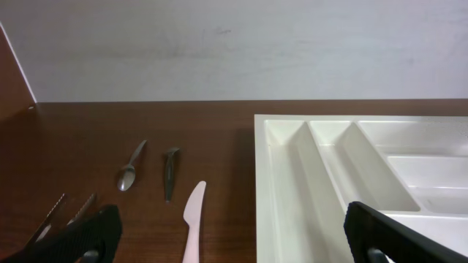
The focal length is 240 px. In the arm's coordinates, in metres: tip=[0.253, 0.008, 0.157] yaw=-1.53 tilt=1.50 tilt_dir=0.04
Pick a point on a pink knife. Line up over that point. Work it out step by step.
Pink knife: at (192, 212)
Where the gripper would land: below the picture
Offset right in the picture ≈ -0.056 m
Offset up in the picture ≈ 0.146 m
Picture right, in the arm's axes = (cos(yaw), sin(yaw)) = (cos(-1.53), sin(-1.53)) = (0.041, -0.999)
Picture up, in the arm's axes = (-sin(yaw), cos(yaw)) = (0.999, 0.041)
Move = offset right × picture right + offset up × picture up = -0.056 × (0.041, -0.999) + 0.146 × (0.999, 0.041) = (0.144, 0.062) m
New position = tip + move = (0.253, 0.008) + (0.144, 0.062) = (0.397, 0.070) m
Distance to move = √(0.144² + 0.062²) = 0.157 m
Lined up before moving (within 0.02 m)? 0.157 ≥ 0.02, so no
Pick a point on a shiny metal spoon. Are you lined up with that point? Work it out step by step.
Shiny metal spoon: at (127, 178)
Where the gripper would land: below the picture
Offset right in the picture ≈ -0.163 m
Offset up in the picture ≈ 0.207 m
Picture right, in the arm's axes = (cos(yaw), sin(yaw)) = (cos(-1.53), sin(-1.53)) = (0.041, -0.999)
Picture up, in the arm's axes = (-sin(yaw), cos(yaw)) = (0.999, 0.041)
Move = offset right × picture right + offset up × picture up = -0.163 × (0.041, -0.999) + 0.207 × (0.999, 0.041) = (0.200, 0.171) m
New position = tip + move = (0.253, 0.008) + (0.200, 0.171) = (0.453, 0.179) m
Distance to move = √(0.200² + 0.171²) = 0.263 m
Lined up (within 0.02 m)? 0.263 ≥ 0.02, so no
